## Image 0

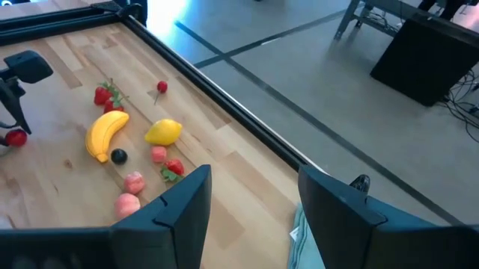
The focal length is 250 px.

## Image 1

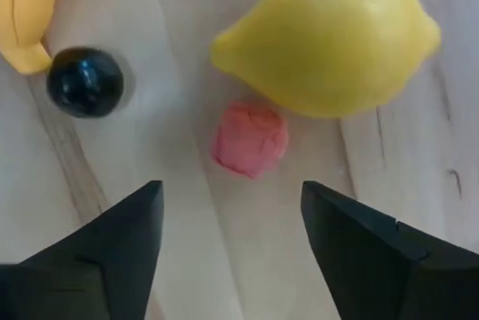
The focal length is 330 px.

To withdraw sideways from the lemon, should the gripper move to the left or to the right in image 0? right
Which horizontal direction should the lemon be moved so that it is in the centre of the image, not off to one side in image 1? left
